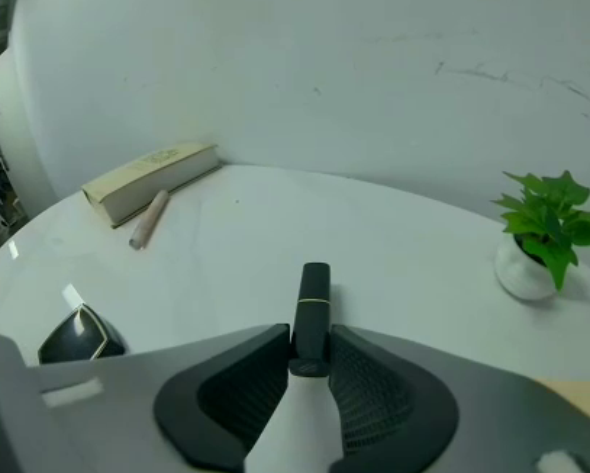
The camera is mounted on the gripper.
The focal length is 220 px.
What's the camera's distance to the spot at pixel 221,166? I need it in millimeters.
409
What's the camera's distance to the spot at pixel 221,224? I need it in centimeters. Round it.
26
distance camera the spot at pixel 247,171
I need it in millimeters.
375
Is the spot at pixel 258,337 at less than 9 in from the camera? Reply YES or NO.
YES
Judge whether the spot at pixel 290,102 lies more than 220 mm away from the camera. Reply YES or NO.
YES
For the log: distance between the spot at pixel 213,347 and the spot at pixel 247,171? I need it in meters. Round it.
0.34
